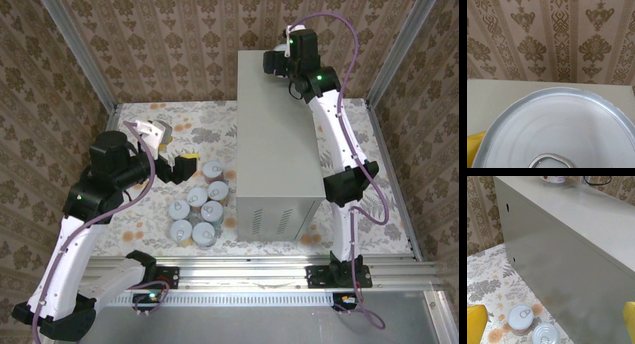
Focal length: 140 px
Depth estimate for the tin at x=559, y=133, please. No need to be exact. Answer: 6cm from the camera.
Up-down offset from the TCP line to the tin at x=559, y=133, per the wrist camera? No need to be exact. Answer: A correction of 2cm up.
